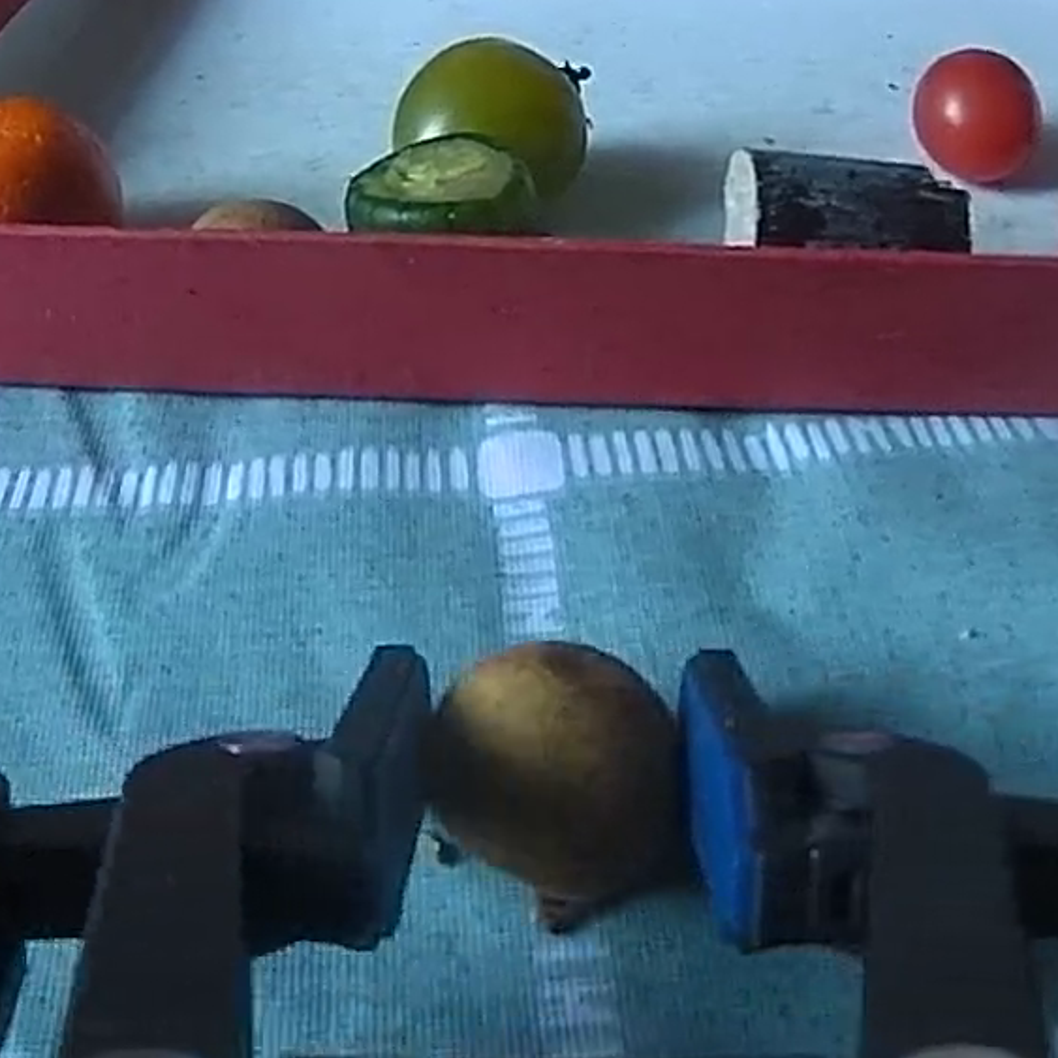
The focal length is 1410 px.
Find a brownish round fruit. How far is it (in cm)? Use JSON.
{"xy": [549, 750], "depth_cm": 13.2}
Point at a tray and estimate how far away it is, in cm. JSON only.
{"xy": [235, 14], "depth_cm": 33.8}
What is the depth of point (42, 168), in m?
0.22
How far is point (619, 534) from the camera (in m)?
0.20
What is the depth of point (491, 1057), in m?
0.13
